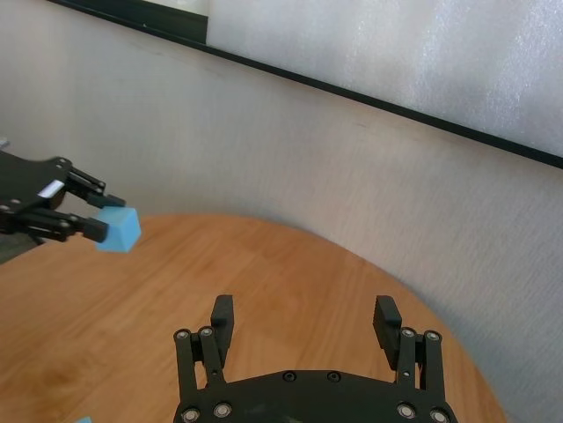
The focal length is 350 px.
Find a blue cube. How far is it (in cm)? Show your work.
Pixel: (124, 231)
Edges: (116, 251), (119, 207)
Size in pixels = √((119 − 116)² + (251 − 207)²) = 44 px
Real size ≈ 4.3 cm
Distance = focal length × real size ÷ size in pixels = 350 × 4.3 ÷ 44 = 34.2 cm
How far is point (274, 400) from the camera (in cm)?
10.4
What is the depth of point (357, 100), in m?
0.484
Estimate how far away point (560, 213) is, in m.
0.403
